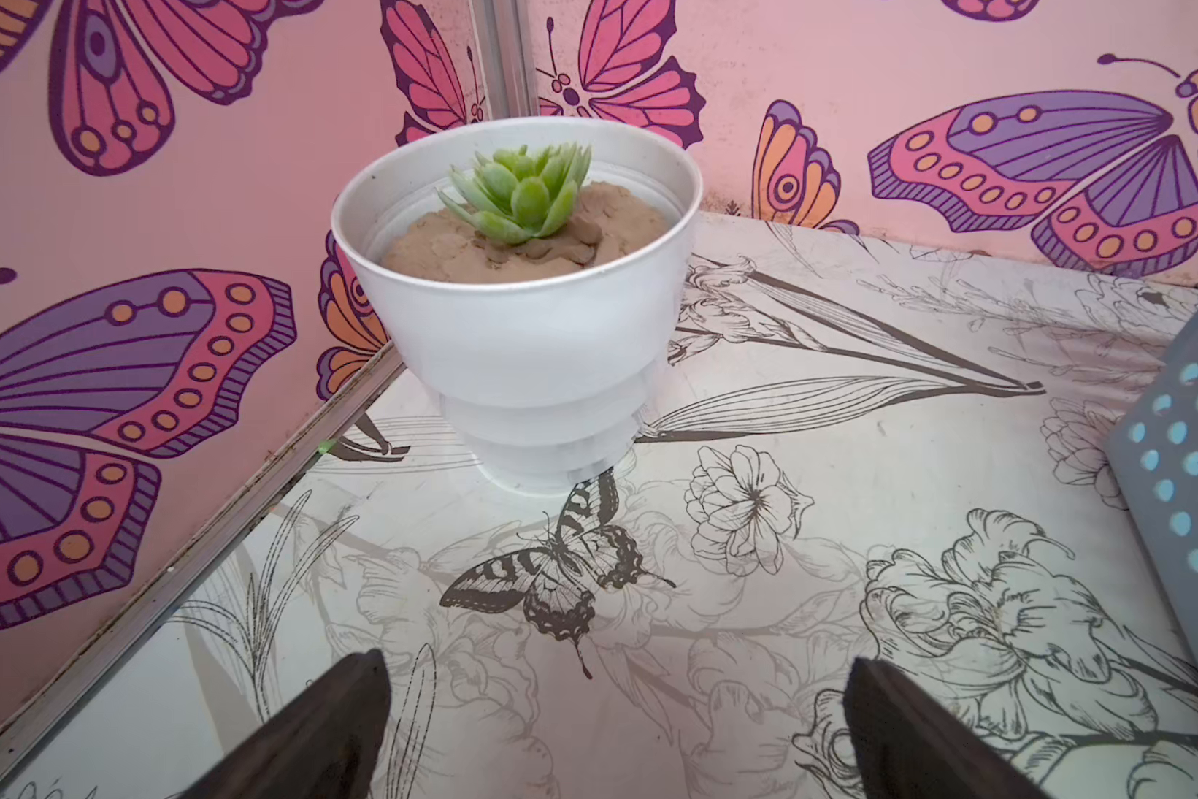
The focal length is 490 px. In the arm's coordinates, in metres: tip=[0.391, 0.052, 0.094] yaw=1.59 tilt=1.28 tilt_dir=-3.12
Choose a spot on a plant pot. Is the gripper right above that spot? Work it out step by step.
Plant pot: at (536, 361)
Going straight down, the gripper lands at: (623, 788)
Gap right in the image ≈ -0.026 m
Gap up in the image ≈ 0.087 m
Image right, in the arm's axes = (cos(yaw), sin(yaw)) = (cos(1.59), sin(1.59)) = (-0.019, 1.000)
Image up, in the arm's axes = (-sin(yaw), cos(yaw)) = (-1.000, -0.019)
Move = gap right × image right + gap up × image up = -0.026 × (-0.019, 1.000) + 0.087 × (-1.000, -0.019) = (-0.087, -0.028) m
Goal = tip + move = (0.391, 0.052) + (-0.087, -0.028) = (0.304, 0.024) m
Distance to move = √((-0.087)² + (-0.028)²) = 0.091 m
Lined up (within 0.02 m)? 0.091 ≥ 0.02, so no
